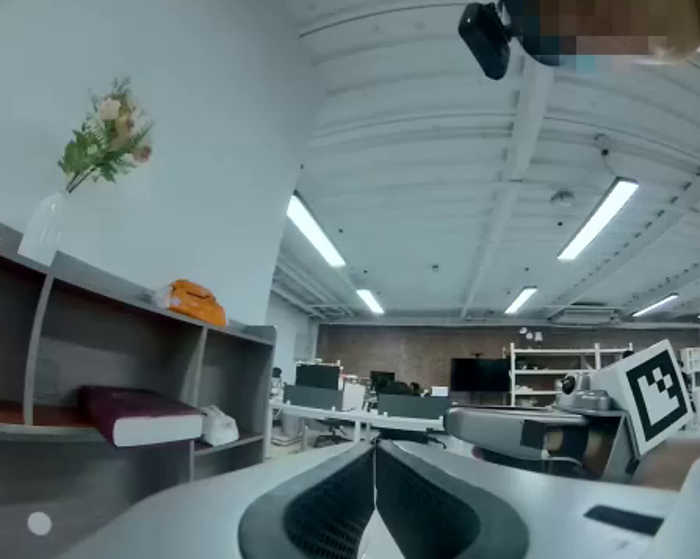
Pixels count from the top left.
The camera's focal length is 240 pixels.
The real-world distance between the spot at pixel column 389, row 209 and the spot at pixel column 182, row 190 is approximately 2.26 meters.
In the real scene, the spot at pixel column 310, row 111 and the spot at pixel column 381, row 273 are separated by 2.97 meters, point to point.
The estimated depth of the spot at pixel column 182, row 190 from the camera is 0.58 meters.
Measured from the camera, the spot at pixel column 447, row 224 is 2.68 meters away.
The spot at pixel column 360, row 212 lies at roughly 2.70 meters from the camera.
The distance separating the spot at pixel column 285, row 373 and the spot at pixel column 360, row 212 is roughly 3.74 meters.
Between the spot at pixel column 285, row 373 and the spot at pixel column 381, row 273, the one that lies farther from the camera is the spot at pixel column 285, row 373.
